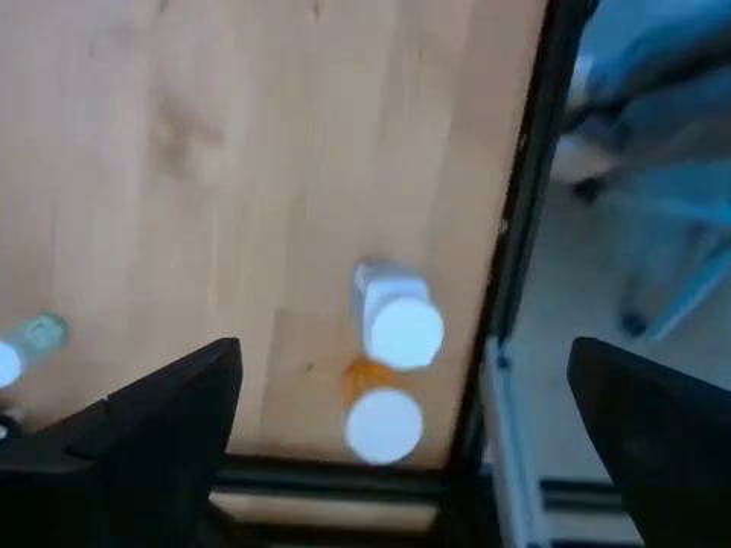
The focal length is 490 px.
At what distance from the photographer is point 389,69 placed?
1.031ft

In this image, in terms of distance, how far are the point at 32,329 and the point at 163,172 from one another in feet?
0.409

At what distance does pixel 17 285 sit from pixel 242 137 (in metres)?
0.169

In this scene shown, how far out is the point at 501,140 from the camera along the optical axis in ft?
1.100

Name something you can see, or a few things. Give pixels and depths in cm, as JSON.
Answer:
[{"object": "white cap", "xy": [384, 423], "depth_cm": 28.5}, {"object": "pale green bottle", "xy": [11, 353], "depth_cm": 25.1}]

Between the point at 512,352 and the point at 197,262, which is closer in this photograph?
the point at 197,262

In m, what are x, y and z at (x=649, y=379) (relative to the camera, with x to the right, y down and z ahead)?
(0.047, 0.018, 0.082)

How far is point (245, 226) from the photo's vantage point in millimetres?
318

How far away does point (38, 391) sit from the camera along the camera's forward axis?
0.317 m

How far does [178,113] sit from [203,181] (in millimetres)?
43

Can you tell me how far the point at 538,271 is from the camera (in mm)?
1047

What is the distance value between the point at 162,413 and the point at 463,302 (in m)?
0.296

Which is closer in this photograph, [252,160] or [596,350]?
[596,350]

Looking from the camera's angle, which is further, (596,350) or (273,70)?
(273,70)

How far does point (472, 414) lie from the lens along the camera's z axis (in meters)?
0.366

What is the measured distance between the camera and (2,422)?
11.61 inches

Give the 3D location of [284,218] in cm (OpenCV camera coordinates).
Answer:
(-5.3, -3.6, 32.1)

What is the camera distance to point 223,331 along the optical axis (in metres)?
0.329
